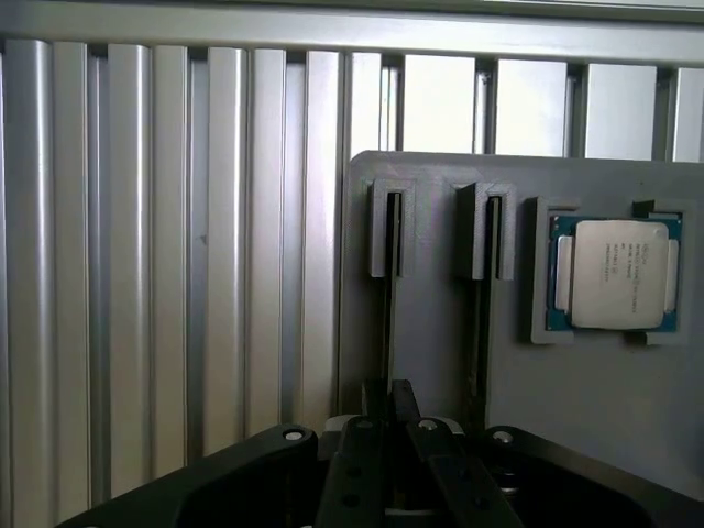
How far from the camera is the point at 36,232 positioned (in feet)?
0.580

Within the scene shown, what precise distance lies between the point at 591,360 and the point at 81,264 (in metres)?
0.217

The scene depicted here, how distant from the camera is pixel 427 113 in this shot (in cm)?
18.0

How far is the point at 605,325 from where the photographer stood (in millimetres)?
167

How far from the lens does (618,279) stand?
16.6 cm

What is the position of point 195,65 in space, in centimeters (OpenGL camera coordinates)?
(-6.5, 8.5, -18.0)

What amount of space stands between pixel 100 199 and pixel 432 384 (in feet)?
0.519

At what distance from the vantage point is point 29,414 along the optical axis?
0.179 m

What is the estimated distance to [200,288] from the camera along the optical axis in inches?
7.18

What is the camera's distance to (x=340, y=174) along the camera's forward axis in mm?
181

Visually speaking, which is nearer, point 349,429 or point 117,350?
point 349,429

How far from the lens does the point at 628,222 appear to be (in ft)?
0.542

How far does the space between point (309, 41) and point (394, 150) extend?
0.057 metres

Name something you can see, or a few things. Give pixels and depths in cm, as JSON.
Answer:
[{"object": "gray holder", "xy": [440, 364], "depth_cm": 17.9}, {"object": "ram", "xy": [393, 276], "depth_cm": 15.5}, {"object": "counter", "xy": [133, 276], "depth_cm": 17.9}, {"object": "CPU", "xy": [616, 274], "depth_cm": 16.6}]

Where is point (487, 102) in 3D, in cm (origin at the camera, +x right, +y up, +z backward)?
(5.9, 7.1, -18.5)

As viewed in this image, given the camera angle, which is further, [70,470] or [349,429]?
[70,470]

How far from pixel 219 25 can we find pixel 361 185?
88mm
